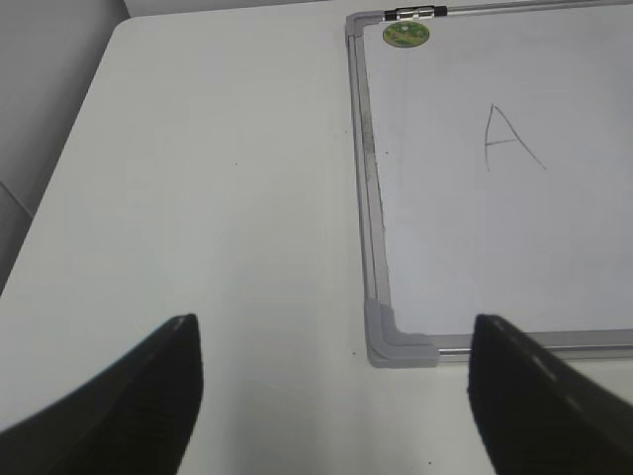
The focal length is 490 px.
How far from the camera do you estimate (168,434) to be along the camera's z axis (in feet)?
0.33

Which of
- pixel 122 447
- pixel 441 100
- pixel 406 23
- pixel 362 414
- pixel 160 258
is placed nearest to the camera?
pixel 122 447

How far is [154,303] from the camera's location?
0.40 metres

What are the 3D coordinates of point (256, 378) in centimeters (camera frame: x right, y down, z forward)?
(-4.3, 11.3, 35.2)

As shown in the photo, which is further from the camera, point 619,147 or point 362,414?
point 619,147

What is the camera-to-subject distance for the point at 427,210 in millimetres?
425

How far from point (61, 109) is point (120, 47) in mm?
115

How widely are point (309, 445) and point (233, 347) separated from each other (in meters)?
0.09

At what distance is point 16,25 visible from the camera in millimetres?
529

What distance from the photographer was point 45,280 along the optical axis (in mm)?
419

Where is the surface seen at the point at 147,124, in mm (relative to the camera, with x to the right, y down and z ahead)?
(-185, -107, 537)

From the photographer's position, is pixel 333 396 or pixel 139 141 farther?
pixel 139 141

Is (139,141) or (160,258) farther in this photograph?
(139,141)

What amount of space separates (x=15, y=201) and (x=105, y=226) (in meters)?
0.14

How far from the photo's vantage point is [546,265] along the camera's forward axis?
0.38 m

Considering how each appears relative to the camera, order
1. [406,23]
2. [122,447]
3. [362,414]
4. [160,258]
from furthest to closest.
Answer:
[406,23], [160,258], [362,414], [122,447]

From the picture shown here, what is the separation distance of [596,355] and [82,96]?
0.63 meters

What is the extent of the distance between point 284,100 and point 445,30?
21.8 cm

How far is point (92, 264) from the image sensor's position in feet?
1.40

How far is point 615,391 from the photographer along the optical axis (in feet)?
1.07

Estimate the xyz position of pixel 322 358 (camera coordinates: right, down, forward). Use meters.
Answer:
(0.005, 0.100, 0.356)

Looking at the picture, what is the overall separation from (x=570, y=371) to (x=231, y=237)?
1.188 ft

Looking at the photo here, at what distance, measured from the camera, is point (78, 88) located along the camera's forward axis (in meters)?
0.63
